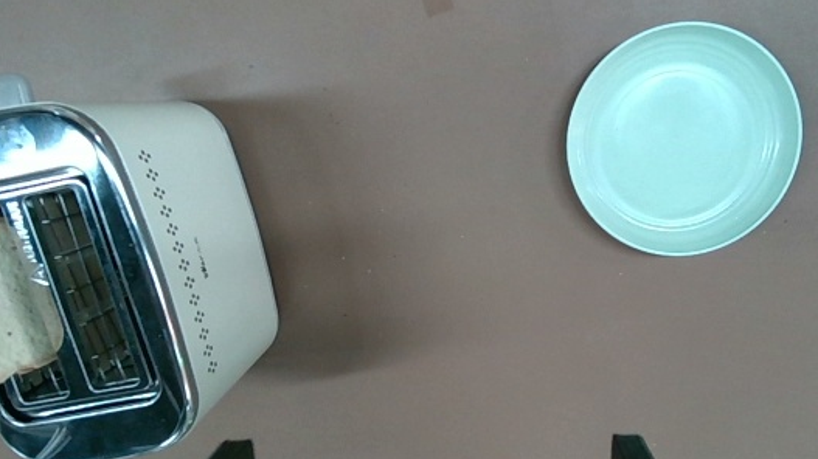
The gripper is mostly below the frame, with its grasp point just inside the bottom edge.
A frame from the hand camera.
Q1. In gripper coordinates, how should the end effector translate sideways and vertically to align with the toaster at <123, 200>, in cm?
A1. left: 21.4 cm and up: 5.8 cm

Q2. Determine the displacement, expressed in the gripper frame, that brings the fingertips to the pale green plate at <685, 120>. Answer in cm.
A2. right: 19.3 cm, up: 12.0 cm and forward: 37.1 cm

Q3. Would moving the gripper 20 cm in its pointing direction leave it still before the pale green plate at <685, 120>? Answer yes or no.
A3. yes

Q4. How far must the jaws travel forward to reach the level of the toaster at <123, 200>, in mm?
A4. around 222 mm

